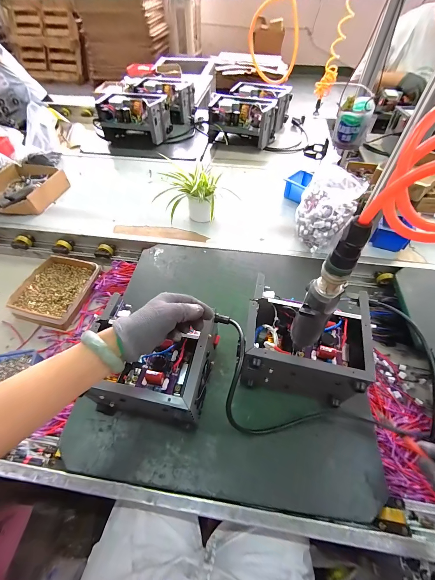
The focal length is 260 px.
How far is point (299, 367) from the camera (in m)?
0.444
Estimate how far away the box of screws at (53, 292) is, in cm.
79.0
